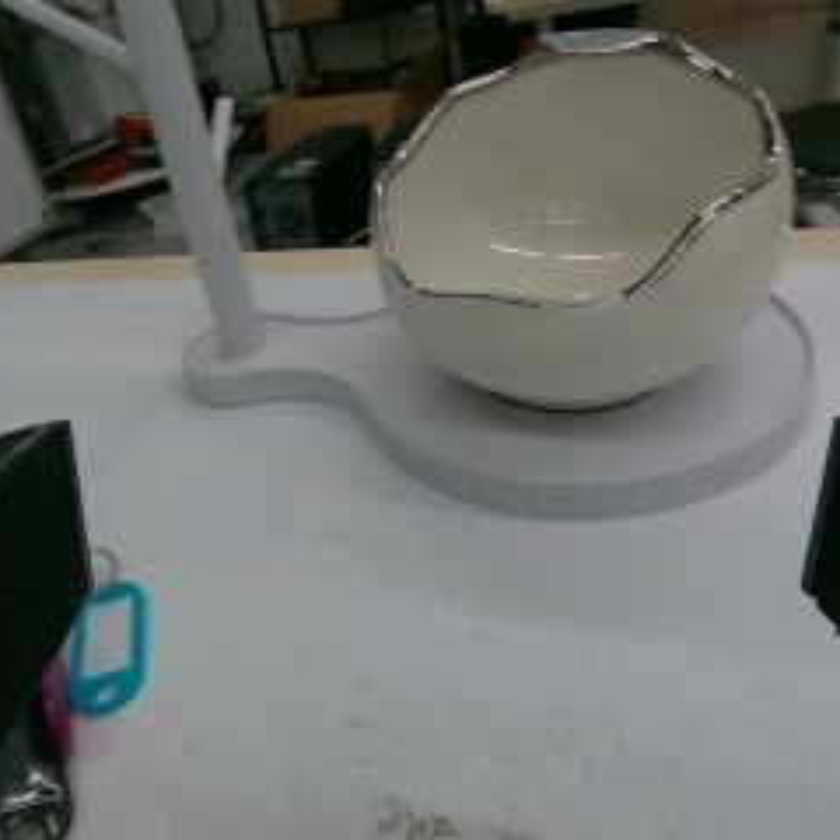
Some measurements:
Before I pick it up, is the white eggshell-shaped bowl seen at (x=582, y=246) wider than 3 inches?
Yes.

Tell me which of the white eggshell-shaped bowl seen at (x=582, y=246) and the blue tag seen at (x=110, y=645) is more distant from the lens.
The white eggshell-shaped bowl.

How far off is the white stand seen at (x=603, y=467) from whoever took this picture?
9.3 inches.

